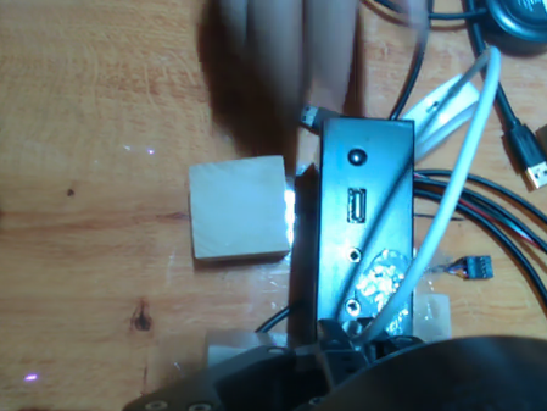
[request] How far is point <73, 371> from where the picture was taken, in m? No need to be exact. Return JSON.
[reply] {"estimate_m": 0.31}
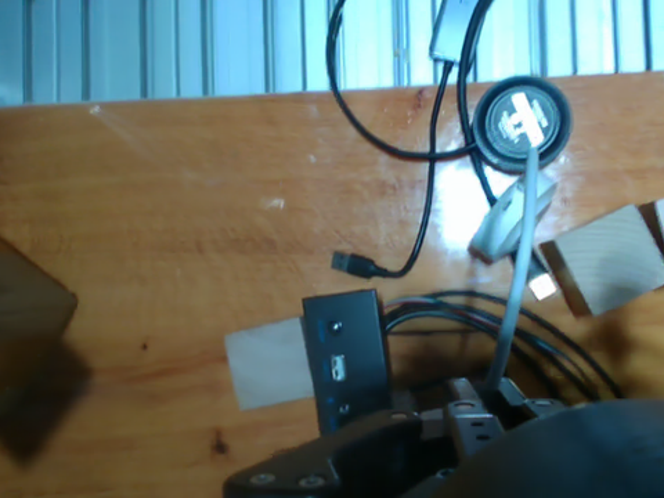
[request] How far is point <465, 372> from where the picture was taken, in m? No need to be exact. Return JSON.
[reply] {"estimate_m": 0.41}
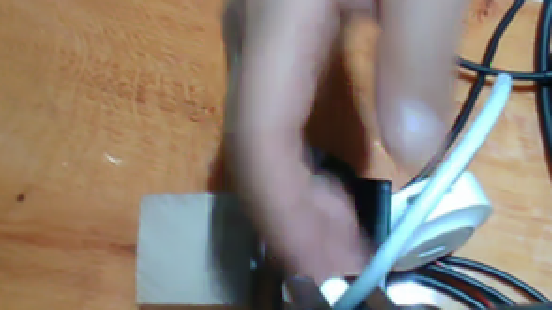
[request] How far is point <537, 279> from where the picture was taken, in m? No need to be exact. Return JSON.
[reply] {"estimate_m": 0.41}
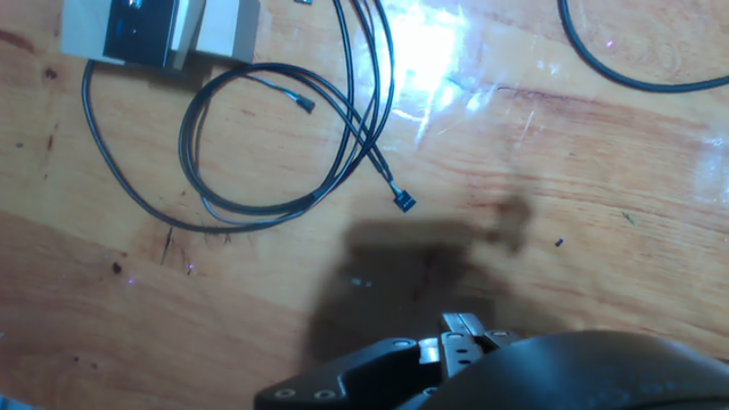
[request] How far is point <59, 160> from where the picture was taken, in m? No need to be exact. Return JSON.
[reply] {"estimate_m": 0.43}
